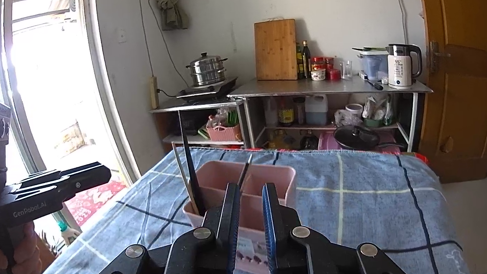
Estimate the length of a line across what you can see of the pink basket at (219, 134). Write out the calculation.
Real size ≈ 22.3 cm
Opposite edges: (208, 135), (241, 132)
Size in pixels = √((241 − 208)² + (135 − 132)²) = 33 px
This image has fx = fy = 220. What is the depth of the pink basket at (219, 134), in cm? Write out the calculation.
Distance = focal length × real size ÷ size in pixels = 220 × 22.3 ÷ 33 = 148.7 cm
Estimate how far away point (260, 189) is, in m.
0.322
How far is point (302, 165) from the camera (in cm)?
52.5
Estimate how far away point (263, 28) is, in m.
1.461
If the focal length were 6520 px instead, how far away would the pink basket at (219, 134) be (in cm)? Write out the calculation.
Distance = focal length × real size ÷ size in pixels = 6520 × 22.3 ÷ 33 = 4405.9 cm
